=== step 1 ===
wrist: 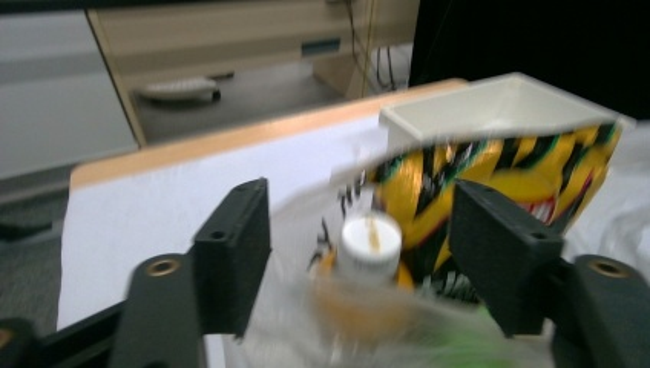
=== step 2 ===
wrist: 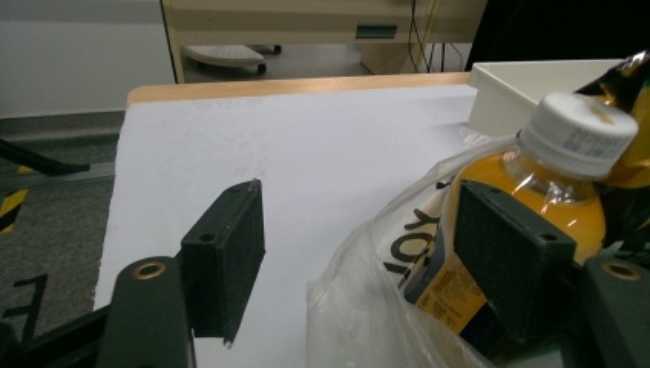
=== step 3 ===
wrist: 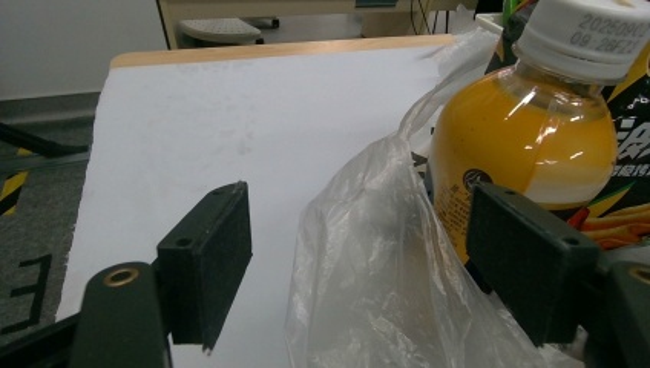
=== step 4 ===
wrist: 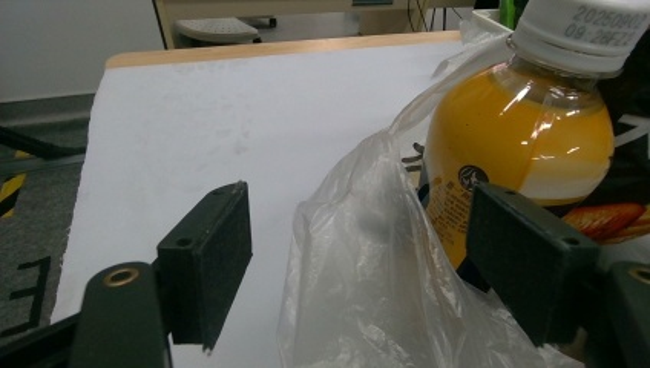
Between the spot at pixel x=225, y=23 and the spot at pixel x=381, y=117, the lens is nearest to the spot at pixel x=381, y=117.
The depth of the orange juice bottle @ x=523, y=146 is 10.2 cm.
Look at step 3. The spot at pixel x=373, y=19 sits 190.2 cm from the camera.
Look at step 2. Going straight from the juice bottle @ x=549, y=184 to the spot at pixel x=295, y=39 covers 147.5 cm.
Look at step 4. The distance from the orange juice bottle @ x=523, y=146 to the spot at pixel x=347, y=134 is 22.2 cm.
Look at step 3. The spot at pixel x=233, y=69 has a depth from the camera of 39.4 cm.
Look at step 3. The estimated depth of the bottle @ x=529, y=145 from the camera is 10.4 cm.
